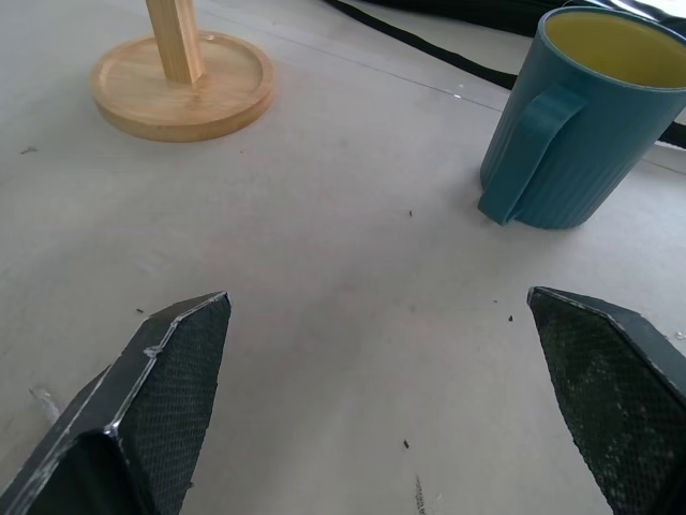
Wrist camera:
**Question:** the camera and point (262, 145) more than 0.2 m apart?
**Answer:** Yes.

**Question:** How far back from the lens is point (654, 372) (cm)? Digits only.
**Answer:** 6.3

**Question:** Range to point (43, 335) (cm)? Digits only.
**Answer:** 18.8

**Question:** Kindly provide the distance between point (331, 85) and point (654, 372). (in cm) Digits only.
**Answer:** 29.9

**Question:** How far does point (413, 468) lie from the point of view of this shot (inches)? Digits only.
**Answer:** 6.4

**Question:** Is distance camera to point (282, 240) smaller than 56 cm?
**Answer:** Yes.

